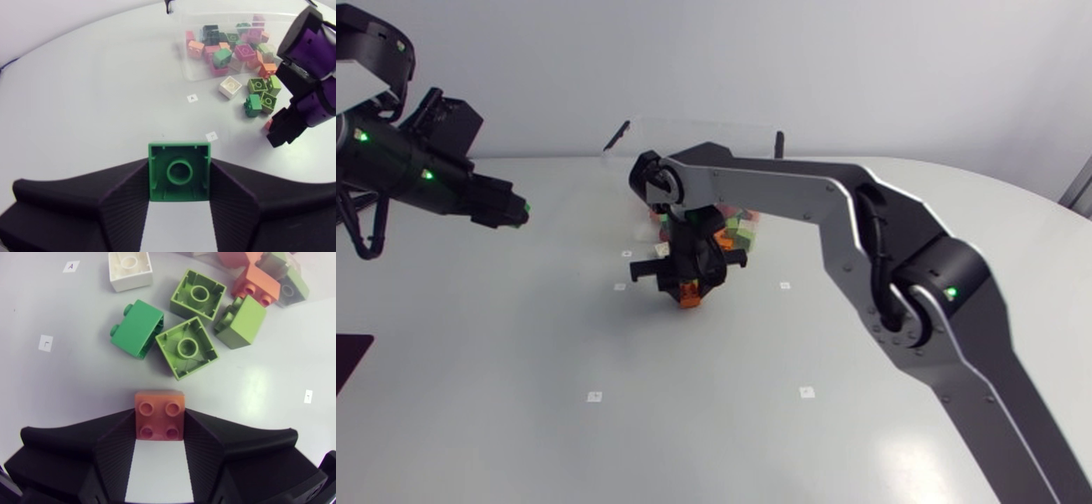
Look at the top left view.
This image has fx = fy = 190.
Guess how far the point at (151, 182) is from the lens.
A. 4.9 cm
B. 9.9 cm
B

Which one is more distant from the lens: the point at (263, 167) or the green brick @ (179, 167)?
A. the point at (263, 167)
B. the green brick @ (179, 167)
A

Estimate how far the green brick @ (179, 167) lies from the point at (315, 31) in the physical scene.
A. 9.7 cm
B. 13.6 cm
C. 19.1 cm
C

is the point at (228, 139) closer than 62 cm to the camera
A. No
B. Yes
B

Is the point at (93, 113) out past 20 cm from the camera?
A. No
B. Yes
B

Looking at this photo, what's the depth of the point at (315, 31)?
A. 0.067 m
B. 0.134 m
B

